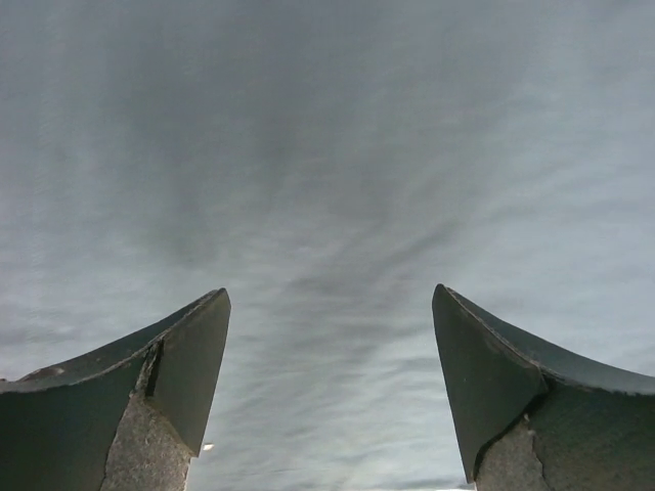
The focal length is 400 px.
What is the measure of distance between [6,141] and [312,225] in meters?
0.108

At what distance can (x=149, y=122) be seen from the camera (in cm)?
13.4

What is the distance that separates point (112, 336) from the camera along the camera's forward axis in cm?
17.4

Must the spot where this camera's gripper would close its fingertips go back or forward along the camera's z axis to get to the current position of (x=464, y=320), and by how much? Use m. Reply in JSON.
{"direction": "back", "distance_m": 0.037}

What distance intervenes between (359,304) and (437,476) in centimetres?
20.9

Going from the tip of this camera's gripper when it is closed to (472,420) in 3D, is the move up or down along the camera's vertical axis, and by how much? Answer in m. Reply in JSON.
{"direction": "down", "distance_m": 0.028}

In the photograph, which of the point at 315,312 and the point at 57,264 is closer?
the point at 57,264

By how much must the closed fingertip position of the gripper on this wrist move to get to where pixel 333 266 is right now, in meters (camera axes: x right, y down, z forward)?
(0.002, -0.010, 0.036)

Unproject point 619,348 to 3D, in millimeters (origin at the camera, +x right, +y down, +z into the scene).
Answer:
(209, 74, 290)

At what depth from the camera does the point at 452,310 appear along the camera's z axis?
0.123 meters

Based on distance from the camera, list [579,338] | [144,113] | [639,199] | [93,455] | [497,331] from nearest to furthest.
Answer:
[93,455]
[497,331]
[144,113]
[639,199]
[579,338]

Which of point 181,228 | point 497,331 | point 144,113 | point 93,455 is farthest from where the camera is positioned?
point 181,228

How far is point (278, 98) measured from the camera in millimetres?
141

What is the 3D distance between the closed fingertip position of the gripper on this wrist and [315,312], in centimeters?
5.0

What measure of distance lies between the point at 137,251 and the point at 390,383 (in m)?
0.161

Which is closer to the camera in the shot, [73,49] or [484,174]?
[73,49]

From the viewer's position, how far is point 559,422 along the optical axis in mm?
65

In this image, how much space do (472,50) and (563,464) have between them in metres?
0.139

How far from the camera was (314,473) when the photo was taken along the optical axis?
272mm

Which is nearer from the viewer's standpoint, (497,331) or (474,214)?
(497,331)

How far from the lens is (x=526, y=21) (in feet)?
0.489

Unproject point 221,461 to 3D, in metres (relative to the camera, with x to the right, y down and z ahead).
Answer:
(-0.067, 0.129, 0.240)

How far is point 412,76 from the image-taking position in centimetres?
14.9

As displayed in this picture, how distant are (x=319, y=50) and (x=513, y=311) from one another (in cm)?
18.2

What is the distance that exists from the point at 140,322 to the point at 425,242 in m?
0.134

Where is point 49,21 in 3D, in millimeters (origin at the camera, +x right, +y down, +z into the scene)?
(-81, -65, 114)

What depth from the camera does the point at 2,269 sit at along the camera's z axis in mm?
146
